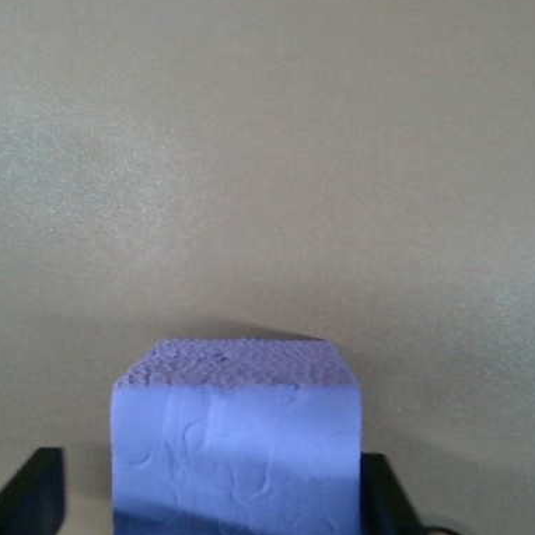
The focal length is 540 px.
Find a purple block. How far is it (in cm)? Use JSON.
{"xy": [235, 432], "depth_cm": 12.4}
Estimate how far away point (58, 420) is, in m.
0.184
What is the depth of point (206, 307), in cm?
18.0
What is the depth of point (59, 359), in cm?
18.3
